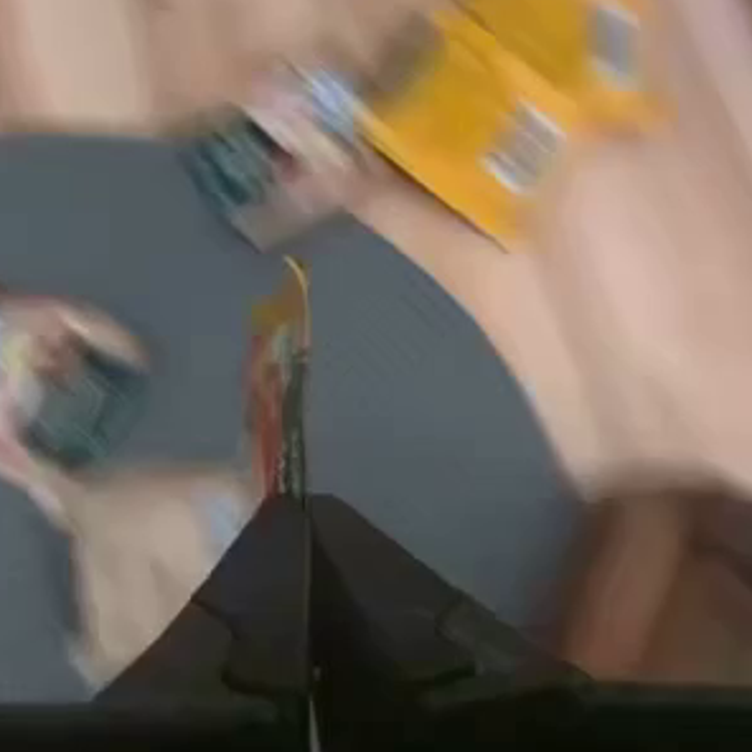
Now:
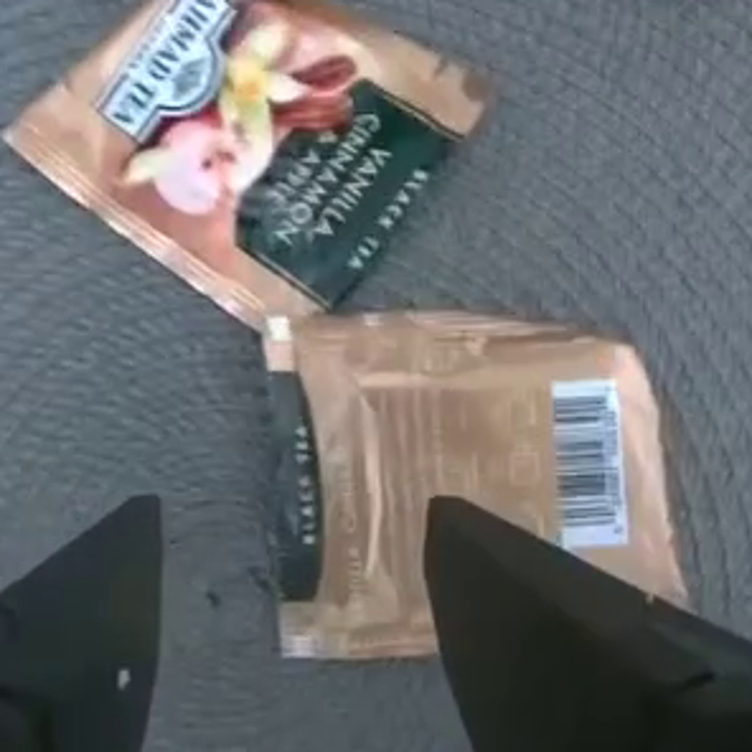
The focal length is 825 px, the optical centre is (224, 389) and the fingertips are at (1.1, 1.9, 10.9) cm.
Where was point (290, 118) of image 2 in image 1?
[46, 376]
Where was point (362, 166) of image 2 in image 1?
[92, 398]
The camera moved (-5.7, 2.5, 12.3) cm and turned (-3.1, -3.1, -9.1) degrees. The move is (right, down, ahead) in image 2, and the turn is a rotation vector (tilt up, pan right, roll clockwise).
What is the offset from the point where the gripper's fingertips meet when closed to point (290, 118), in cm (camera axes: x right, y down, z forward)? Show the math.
Same point in image 1: (46, 376)
Lens distortion: small
Without the rotation = (46, 376) rotated by (3.1, 3.1, 9.1) degrees = (99, 307)
Shift in x = 99 - 290 = -191 px
Pixels from centre = 99 - 224 = -125 px
Depth = (focal length * move right - pixels from centre * move ahead) / shift = (825 * (-5.7) - (-125) * 12.3) / (-191) = (-4702.5 - (-1537.5)) / (-191) = -3165 / (-191) = 16.6 cm
Right of the camera = (x - centre x) * depth / focal length = (290 - 224) * 16.6 / 825 = 1.3 cm
Down from the camera = (y - centre y) * depth / focal length = (118 - 389) * 16.6 / 825 = -5.5 cm
Offset = (right, down, depth) - fingertips = (1.3, -5.5, 16.6) - (1.1, 1.9, 10.9) = (0.2, -7.4, 5.7) cm
Is that point where the fingertips would close? no
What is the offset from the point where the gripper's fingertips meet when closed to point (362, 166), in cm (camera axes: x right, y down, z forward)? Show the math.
Same point in image 1: (92, 398)
Lens distortion: small
Without the rotation = (92, 398) rotated by (3.1, 3.1, 9.1) degrees = (141, 336)
Shift in x = 141 - 362 = -221 px
Pixels from centre = 141 - 224 = -83 px
Depth = (focal length * move right - pixels from centre * move ahead) / shift = (825 * (-5.7) - (-83) * 12.3) / (-221) = (-4702.5 - (-1020.9)) / (-221) = -3681.6 / (-221) = 16.7 cm
Right of the camera = (x - centre x) * depth / focal length = (362 - 224) * 16.7 / 825 = 2.8 cm
Down from the camera = (y - centre y) * depth / focal length = (166 - 389) * 16.7 / 825 = -4.5 cm
Offset = (right, down, depth) - fingertips = (2.8, -4.5, 16.7) - (1.1, 1.9, 10.9) = (1.7, -6.4, 5.8) cm
Is that point where the fingertips would close? no
